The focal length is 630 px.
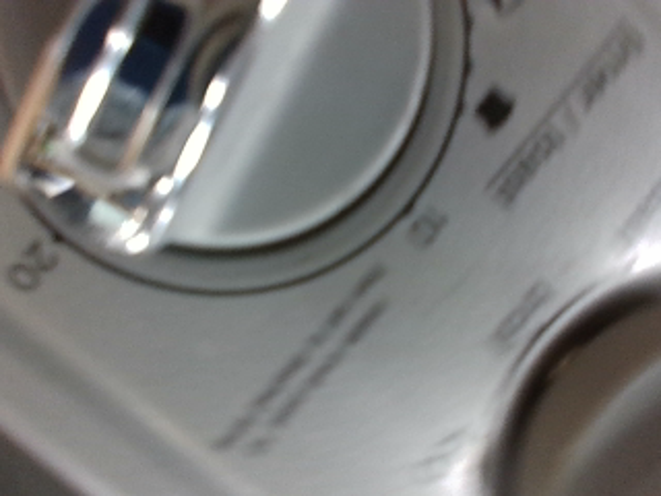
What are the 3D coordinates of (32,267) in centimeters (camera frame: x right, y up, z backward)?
(-2.7, -0.2, -5.5)

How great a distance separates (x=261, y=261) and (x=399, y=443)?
0.072 ft

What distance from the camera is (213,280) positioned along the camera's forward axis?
5.7 centimetres

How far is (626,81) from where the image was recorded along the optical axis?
61 millimetres

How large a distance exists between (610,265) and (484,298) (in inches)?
0.52

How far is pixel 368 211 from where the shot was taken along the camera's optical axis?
58 mm

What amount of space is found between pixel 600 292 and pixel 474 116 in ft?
0.070

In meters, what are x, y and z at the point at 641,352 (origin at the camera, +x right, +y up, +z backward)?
(0.028, -0.010, -0.060)

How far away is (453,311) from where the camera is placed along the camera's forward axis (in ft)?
0.198

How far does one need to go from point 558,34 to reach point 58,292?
5.1 cm

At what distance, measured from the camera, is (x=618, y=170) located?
0.203ft

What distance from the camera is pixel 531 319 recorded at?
6.2 centimetres

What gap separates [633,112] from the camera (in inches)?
2.43

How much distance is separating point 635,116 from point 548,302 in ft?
0.065

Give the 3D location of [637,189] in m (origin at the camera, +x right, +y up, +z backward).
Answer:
(0.029, 0.006, -0.062)

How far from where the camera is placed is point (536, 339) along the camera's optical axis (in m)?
0.062

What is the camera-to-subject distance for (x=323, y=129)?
5.2 cm
